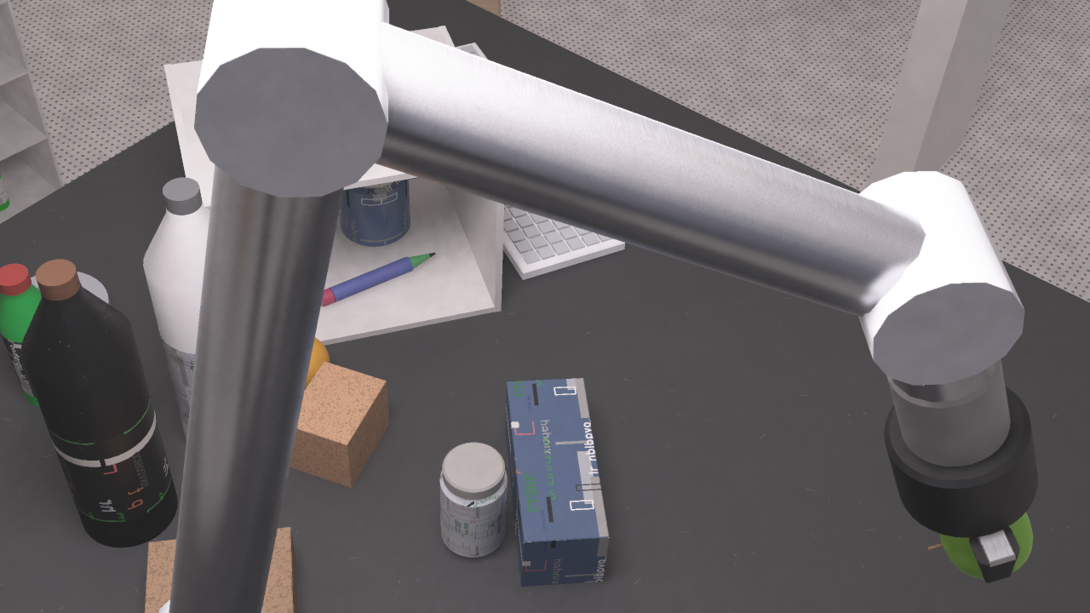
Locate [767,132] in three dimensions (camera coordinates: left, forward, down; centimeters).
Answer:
(-51.7, 300.5, -40.5)

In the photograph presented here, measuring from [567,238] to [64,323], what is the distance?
24.82 inches

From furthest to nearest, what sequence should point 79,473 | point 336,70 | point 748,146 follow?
point 748,146
point 79,473
point 336,70

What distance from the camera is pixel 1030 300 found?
1.473 m

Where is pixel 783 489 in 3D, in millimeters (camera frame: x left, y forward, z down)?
(-235, 1271, 180)

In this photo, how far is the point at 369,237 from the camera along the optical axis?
4.786ft

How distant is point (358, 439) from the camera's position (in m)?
1.229

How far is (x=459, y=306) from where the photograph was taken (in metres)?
1.417

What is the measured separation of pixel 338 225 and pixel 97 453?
483 millimetres

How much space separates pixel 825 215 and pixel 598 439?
0.709 metres

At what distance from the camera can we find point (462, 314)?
141.1cm

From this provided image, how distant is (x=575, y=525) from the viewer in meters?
1.143

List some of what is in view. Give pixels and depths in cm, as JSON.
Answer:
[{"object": "jar", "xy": [473, 500], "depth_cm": 113.7}, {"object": "marker", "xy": [372, 278], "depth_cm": 141.9}]

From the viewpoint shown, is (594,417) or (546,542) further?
(594,417)

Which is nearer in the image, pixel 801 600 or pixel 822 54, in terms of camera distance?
pixel 801 600

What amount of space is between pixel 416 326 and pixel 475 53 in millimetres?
494

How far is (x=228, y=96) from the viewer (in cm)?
51.0

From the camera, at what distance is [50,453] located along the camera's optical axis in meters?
1.262
